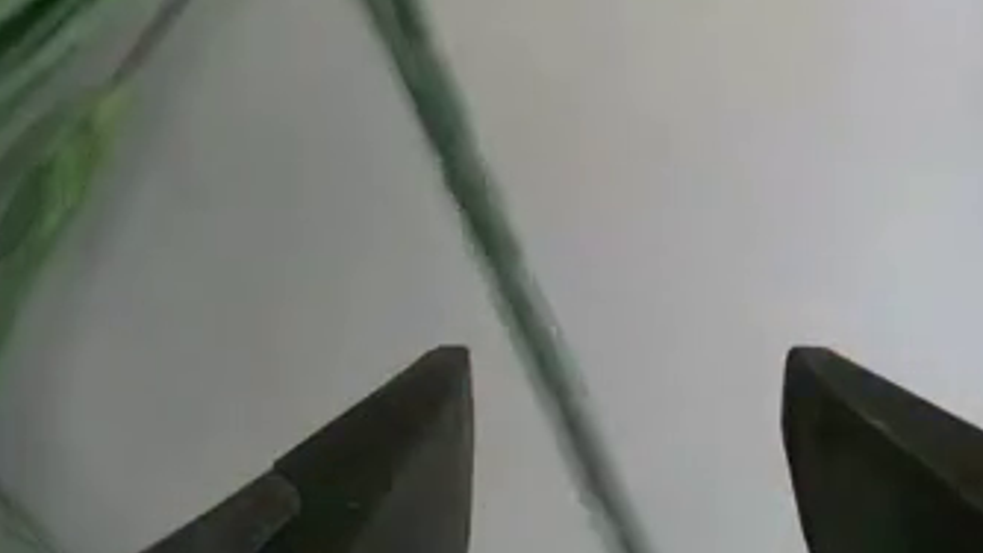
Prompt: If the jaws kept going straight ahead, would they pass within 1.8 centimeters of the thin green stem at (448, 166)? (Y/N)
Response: N

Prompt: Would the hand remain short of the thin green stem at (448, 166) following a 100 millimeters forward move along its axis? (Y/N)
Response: N

